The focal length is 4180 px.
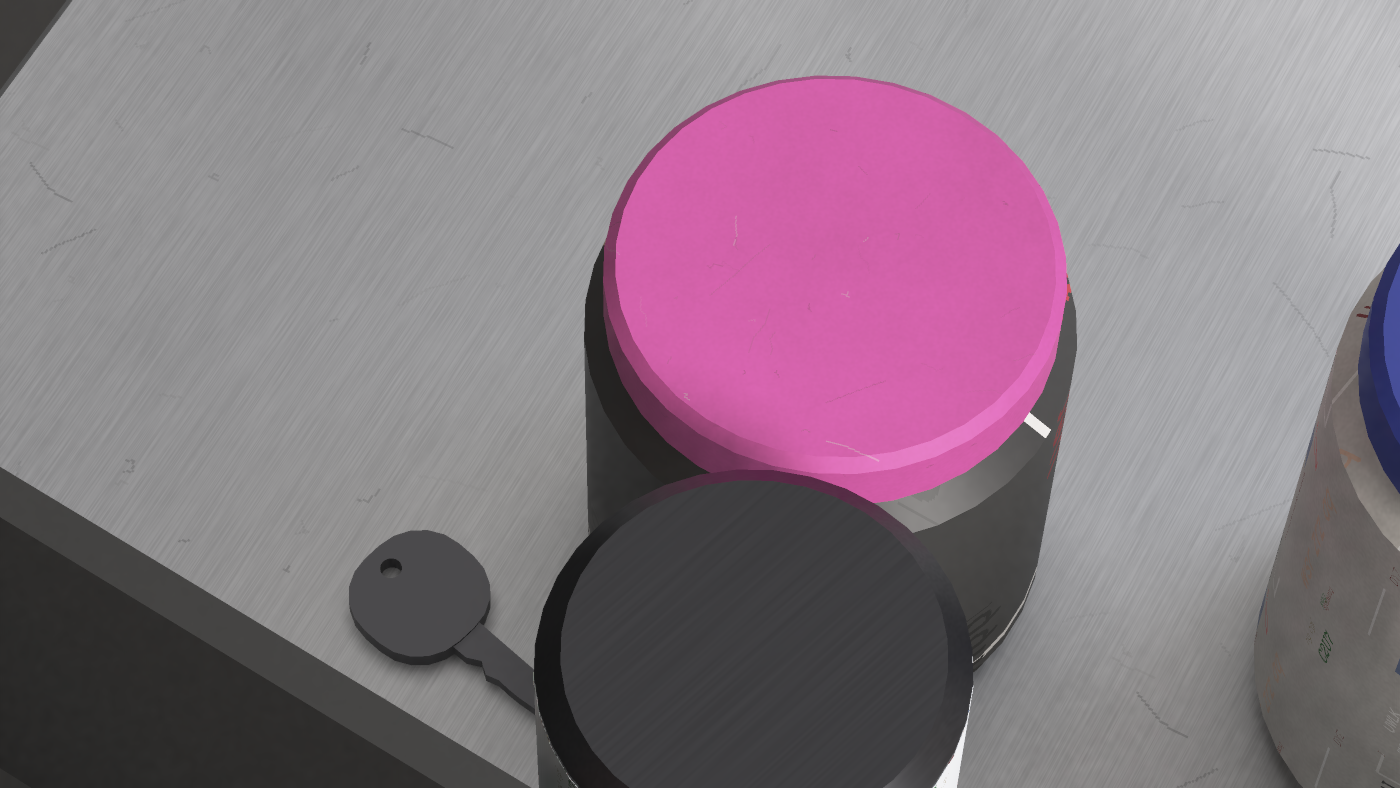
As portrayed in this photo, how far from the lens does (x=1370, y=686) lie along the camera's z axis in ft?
2.272

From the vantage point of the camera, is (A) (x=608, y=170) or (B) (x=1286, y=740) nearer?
(B) (x=1286, y=740)

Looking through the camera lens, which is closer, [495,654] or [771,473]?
[771,473]

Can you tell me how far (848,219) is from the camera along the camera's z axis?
2.260 feet

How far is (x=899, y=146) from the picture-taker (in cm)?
69.6

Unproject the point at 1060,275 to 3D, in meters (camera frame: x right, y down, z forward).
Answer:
(0.059, -0.019, 0.685)

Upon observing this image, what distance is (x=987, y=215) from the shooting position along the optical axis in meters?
0.690

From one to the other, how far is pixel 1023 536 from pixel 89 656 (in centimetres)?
16.3

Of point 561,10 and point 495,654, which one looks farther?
point 561,10

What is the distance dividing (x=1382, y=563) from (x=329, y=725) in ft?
0.558

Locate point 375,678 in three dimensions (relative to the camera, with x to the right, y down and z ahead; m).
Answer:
(-0.059, 0.051, 0.755)

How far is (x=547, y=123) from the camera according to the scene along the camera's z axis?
2.668 ft

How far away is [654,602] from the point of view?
0.627m

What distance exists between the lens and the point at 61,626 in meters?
0.659

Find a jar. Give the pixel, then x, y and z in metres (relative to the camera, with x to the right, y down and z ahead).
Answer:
(841, 322), at (0.023, -0.012, 0.679)

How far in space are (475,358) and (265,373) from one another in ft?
0.130

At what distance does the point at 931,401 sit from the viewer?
26.47 inches

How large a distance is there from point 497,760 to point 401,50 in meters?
0.154
